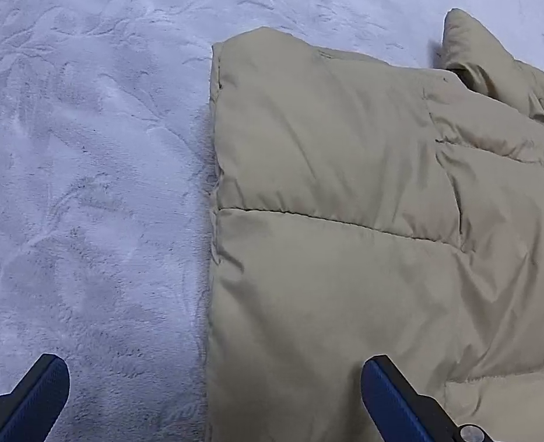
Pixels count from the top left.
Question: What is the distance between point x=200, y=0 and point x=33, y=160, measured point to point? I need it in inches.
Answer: roughly 6 inches

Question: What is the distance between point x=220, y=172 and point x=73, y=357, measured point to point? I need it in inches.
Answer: roughly 4 inches

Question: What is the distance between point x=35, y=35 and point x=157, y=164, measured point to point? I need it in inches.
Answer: roughly 6 inches

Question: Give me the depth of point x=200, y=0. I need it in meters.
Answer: Maybe 0.23 meters.

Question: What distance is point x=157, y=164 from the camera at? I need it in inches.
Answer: Close to 7 inches.

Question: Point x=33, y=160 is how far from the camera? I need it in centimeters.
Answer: It's roughly 17 centimeters from the lens.

